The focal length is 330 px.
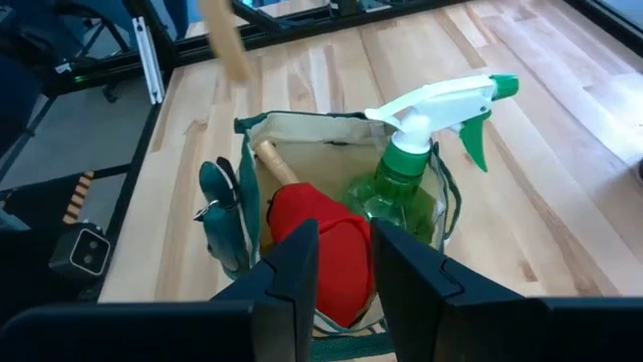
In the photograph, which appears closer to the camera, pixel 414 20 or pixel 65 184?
pixel 414 20

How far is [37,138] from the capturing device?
6.929ft

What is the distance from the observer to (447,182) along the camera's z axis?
0.24 metres

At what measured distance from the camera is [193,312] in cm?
3.4

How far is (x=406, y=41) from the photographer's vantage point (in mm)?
563

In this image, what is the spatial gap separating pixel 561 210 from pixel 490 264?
0.323 ft

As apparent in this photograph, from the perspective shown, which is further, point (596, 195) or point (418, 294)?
point (596, 195)

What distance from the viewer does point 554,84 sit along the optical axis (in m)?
0.44

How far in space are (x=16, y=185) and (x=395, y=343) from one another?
2.50 metres

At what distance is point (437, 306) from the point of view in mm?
63

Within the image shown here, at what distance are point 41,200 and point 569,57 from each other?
2270mm

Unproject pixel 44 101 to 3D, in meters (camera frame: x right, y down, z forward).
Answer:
(-2.050, -0.581, 2.406)

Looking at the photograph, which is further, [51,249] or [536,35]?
[51,249]

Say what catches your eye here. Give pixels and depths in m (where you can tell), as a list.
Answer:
- red glove (322, 250)
- green spray bottle (412, 181): 0.240 m
- wooden handle (268, 159): 0.280 m

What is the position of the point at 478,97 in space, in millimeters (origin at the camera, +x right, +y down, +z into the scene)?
(97, -51, 201)

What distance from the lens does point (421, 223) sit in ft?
0.83

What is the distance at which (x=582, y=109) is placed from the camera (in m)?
0.40

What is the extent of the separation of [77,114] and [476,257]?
266.3 centimetres
